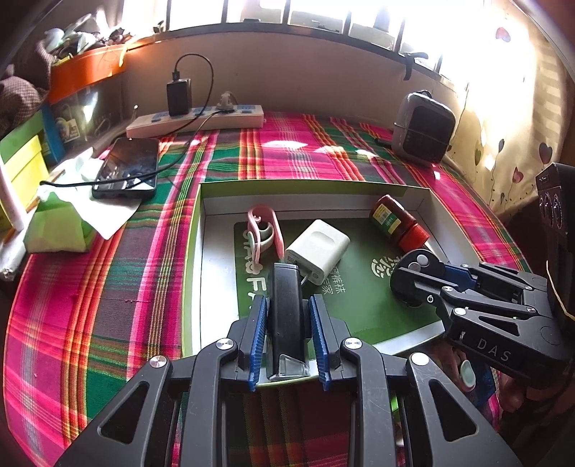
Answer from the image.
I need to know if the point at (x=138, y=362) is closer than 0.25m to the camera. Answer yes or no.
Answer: Yes.
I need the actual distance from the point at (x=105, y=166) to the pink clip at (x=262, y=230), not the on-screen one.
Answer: roughly 0.208m
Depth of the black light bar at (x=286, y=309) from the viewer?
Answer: Looks like 0.112m.
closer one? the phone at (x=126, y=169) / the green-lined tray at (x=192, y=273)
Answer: Closer: the green-lined tray
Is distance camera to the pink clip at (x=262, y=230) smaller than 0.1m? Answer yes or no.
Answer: No.
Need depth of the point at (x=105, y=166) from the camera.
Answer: Estimated at 0.182m.
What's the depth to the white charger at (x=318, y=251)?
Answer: Maybe 0.150m.
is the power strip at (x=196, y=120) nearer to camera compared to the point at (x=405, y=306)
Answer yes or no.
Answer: No.
